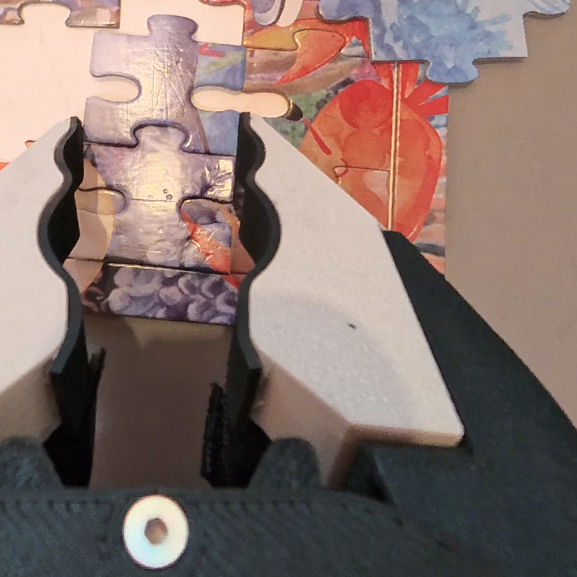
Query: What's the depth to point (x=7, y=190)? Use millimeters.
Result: 90mm
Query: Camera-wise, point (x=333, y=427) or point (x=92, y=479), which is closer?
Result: point (x=333, y=427)
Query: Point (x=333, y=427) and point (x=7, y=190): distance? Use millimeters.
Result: 71mm
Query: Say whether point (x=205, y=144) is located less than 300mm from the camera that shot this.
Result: yes
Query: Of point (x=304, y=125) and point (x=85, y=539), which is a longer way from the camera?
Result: point (x=304, y=125)
